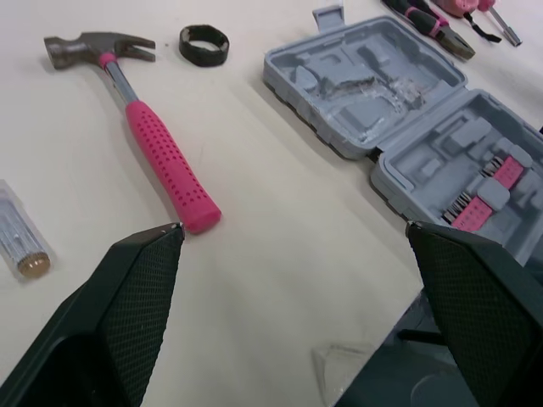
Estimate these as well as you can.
How far is the black tape roll seen at <198, 55> away from the hammer seen at <98, 48>? (in inches) 2.9 inches
Looking at the pink handle seen at <198, 212>, how wide is it? (in inches) 0.7 inches
Let me check the distance from the pink handle seen at <198, 212> to the pliers seen at <428, 23>. (in inches) 16.3 inches
